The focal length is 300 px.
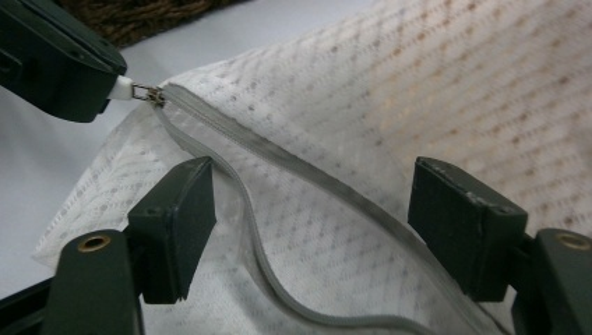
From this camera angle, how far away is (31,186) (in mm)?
132

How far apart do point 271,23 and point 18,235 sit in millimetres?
185

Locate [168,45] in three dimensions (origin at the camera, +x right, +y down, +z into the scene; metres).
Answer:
(-0.082, -0.079, 0.196)

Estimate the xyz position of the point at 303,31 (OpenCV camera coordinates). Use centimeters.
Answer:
(0.6, -9.3, 20.7)

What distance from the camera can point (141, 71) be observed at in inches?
7.09

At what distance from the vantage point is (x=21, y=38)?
0.086m

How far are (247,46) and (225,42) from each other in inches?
0.61

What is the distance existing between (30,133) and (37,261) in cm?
7.7

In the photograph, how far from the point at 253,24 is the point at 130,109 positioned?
10.4 cm

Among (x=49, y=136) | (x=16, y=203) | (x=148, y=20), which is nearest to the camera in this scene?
(x=16, y=203)

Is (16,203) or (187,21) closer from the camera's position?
(16,203)

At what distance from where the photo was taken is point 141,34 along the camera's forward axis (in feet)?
0.628

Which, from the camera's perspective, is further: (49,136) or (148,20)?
(148,20)

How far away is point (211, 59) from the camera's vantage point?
0.188 m

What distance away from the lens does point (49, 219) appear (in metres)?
0.121

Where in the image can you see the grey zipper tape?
(279,150)

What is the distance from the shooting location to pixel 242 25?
211 millimetres

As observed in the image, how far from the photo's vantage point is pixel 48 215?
0.406 ft
